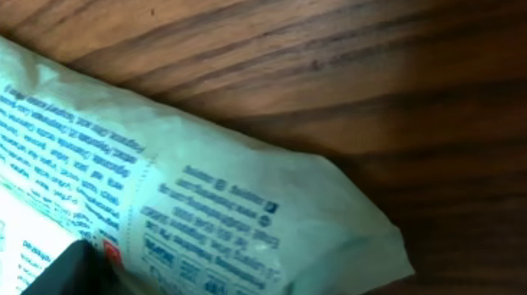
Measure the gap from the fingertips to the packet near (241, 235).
Around 2.5 cm, I'd say.

